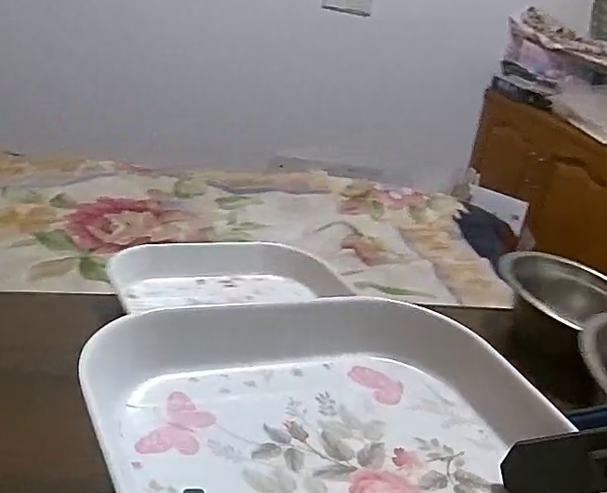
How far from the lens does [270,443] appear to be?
199mm

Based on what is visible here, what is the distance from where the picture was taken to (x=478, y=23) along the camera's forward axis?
2.273 meters

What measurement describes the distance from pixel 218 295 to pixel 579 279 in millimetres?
279

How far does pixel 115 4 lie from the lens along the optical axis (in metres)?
1.898

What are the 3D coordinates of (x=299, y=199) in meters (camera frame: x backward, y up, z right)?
(-1.434, 0.097, -0.007)

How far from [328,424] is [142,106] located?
1958 mm

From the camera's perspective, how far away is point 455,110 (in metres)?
2.382

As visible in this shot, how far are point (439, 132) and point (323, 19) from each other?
1.894ft

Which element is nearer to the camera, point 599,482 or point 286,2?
point 599,482

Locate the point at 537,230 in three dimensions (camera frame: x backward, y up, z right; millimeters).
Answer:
(-2089, 67, 736)

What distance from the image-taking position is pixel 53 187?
125.0cm

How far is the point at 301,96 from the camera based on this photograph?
2.200 m

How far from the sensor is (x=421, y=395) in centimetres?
23.8

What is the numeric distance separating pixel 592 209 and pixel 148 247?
171.1 cm

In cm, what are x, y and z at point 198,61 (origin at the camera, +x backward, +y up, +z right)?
(-205.3, 56.7, -30.1)

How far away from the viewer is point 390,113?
2.319 m

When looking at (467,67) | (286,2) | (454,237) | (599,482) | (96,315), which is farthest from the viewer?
(467,67)

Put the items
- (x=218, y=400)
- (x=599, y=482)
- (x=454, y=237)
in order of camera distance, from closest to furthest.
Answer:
1. (x=599, y=482)
2. (x=218, y=400)
3. (x=454, y=237)

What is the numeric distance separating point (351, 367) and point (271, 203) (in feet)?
3.784

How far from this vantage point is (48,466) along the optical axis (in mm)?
259

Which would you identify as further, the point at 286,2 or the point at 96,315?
the point at 286,2

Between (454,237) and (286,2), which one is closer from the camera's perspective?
(454,237)

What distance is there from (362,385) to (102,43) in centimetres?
191.4
